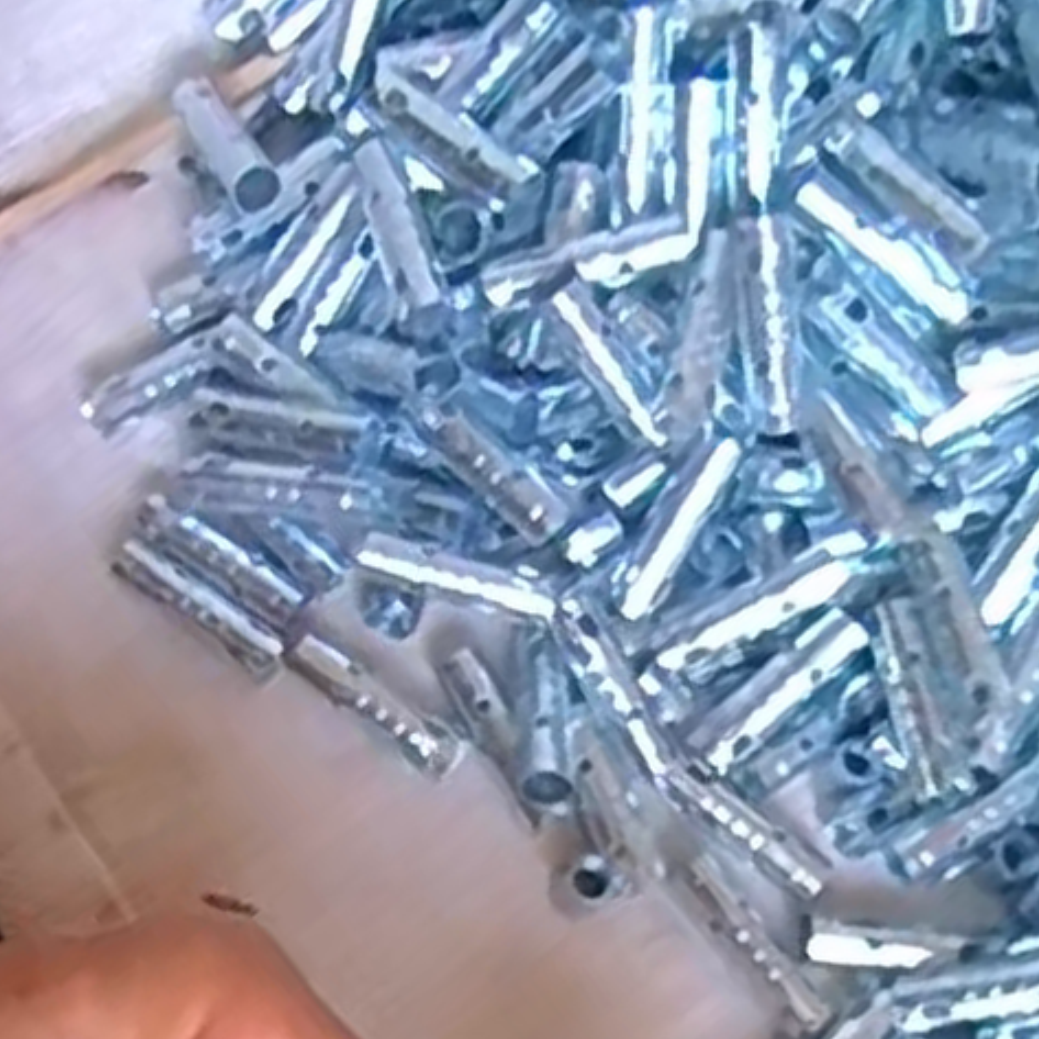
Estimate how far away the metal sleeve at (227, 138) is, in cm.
32.8
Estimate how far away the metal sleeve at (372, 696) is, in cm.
31.4
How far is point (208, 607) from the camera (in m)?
0.32
